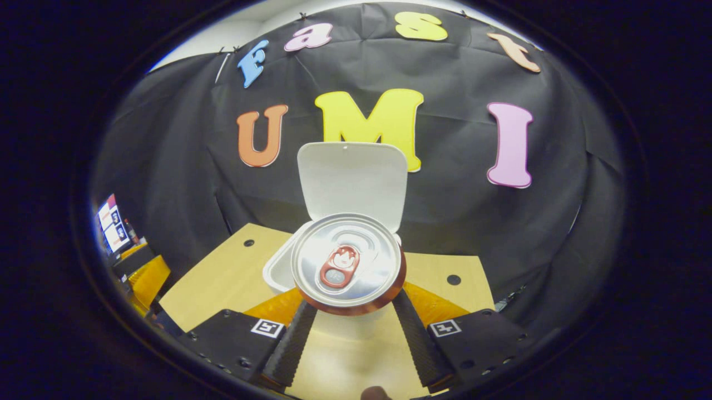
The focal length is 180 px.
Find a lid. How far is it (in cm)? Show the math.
Location: (352, 173)
Edge pixels: (300, 177), (405, 190)
Apparent span = sqrt((405 - 300)^2 + (190 - 177)^2) = 106 px
True span: about 16.8 cm
Distance = focal length * true span / apparent span = 180 * 16.8 / 106 = 28.5 cm
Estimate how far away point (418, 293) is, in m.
0.116
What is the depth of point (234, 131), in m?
0.607
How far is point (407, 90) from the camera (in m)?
0.376
